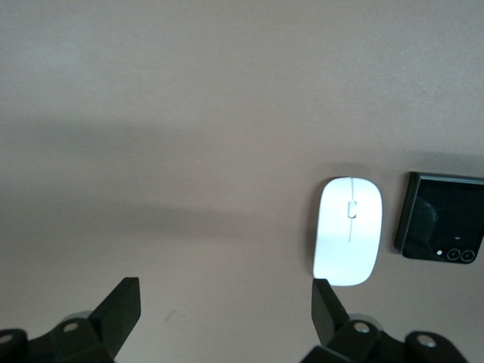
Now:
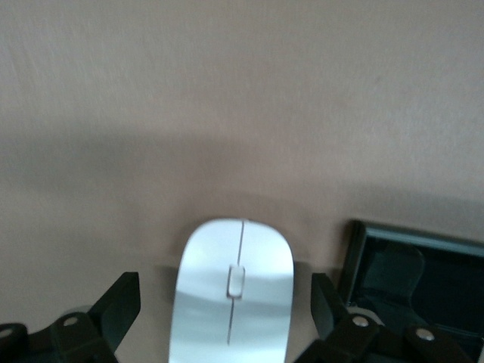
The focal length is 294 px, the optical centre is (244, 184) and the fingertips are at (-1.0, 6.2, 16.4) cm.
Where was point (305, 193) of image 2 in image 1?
[382, 160]
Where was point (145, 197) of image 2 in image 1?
[292, 171]
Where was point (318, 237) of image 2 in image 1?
[390, 183]
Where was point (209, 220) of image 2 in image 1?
[331, 180]
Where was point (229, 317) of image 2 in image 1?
[349, 228]
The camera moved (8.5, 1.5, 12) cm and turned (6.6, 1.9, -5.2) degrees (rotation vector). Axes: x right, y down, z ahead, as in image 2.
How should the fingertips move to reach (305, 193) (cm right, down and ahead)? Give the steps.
In image 1: (382, 160)
Lens distortion: small
Without the rotation = (382, 160) rotated by (-6.6, -1.9, 5.2) degrees = (370, 206)
Shift in x = 370 − 305 = 65 px
Pixels from centre = 370 − 244 = 126 px
Depth = (focal length × move right − pixels from centre × move ahead) / shift = (294 × 8.5 − 126 × 12) / 65 = (2499 − 1512) / 65 = 987 / 65 = 15.2 cm
Right of the camera = (x − centre x) × depth / focal length = (305 − 244) × 15.2 / 294 = 3.2 cm
Down from the camera = (y − centre y) × depth / focal length = (193 − 184) × 15.2 / 294 = 0.5 cm
From the fingertips = (right, down, depth) − fingertips = (3.2, 0.5, 15.2) − (-1.0, 6.2, 16.4) = (4.2, -5.7, -1.2) cm
Is that point where the fingertips would close? no
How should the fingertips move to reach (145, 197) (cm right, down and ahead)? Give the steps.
In image 1: (292, 171)
Lens distortion: small
Without the rotation = (292, 171) rotated by (-6.6, -1.9, 5.2) degrees = (282, 209)
Shift in x = 282 − 145 = 137 px
Pixels from centre = 282 − 244 = 38 px
Depth = (focal length × move right − pixels from centre × move ahead) / shift = (294 × 8.5 − 38 × 12) / 137 = (2499 − 456) / 137 = 2043 / 137 = 14.9 cm
Right of the camera = (x − centre x) × depth / focal length = (145 − 244) × 14.9 / 294 = -5.0 cm
Down from the camera = (y − centre y) × depth / focal length = (197 − 184) × 14.9 / 294 = 0.7 cm
From the fingertips = (right, down, depth) − fingertips = (-5.0, 0.7, 14.9) − (-1.0, 6.2, 16.4) = (-4.0, -5.5, -1.5) cm
Is that point where the fingertips would close? no
